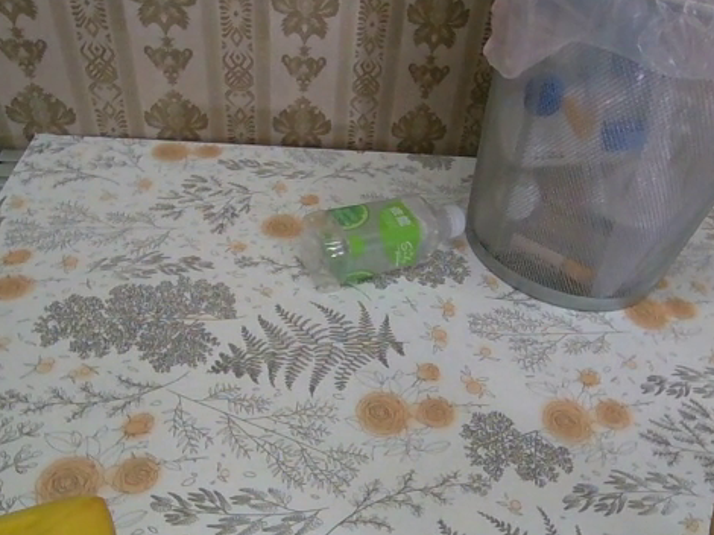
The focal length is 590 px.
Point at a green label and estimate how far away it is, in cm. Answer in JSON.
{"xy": [400, 230], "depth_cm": 52.9}
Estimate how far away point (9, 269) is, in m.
0.505
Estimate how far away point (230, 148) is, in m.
0.685
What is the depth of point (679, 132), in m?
0.417
